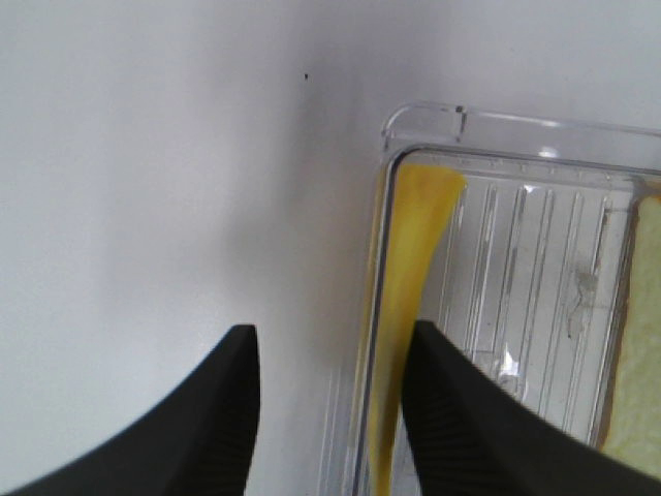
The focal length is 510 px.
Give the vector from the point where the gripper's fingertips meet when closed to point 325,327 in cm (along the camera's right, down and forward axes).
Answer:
(-0.1, 0.6, 7.0)

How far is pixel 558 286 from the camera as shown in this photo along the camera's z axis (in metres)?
0.20

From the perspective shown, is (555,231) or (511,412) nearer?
(511,412)

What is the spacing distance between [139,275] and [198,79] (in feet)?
0.23

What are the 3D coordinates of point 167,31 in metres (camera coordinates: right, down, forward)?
(-0.053, -0.064, 0.171)

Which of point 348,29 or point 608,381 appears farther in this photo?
point 608,381

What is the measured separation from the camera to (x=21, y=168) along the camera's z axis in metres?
0.17

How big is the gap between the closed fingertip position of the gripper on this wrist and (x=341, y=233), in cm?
7.2

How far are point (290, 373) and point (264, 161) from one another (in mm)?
79

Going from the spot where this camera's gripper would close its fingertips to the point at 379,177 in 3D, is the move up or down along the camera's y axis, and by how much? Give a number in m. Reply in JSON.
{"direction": "up", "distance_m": 0.049}

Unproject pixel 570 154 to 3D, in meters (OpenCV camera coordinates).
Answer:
(0.090, -0.026, 0.191)

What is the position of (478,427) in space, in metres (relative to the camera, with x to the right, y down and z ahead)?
(0.022, 0.030, 0.076)

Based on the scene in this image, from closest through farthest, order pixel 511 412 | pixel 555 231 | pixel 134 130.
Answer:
pixel 511 412
pixel 134 130
pixel 555 231

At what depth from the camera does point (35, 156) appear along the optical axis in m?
0.17

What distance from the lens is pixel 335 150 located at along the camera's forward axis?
0.18m

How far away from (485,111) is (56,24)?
14.9cm

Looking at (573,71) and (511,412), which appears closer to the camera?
(511,412)

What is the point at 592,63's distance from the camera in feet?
0.62

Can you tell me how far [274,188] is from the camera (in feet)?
0.59

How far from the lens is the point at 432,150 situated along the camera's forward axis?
7.30 inches

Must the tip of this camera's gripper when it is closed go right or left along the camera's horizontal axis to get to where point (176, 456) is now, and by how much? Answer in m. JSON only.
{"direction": "left", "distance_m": 0.020}

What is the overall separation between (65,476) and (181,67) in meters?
0.14

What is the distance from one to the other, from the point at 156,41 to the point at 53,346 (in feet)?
0.36

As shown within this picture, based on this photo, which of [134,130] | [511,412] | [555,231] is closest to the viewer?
[511,412]

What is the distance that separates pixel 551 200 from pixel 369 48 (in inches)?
3.48

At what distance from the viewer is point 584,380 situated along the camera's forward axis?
204 mm

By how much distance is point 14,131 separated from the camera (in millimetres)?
170
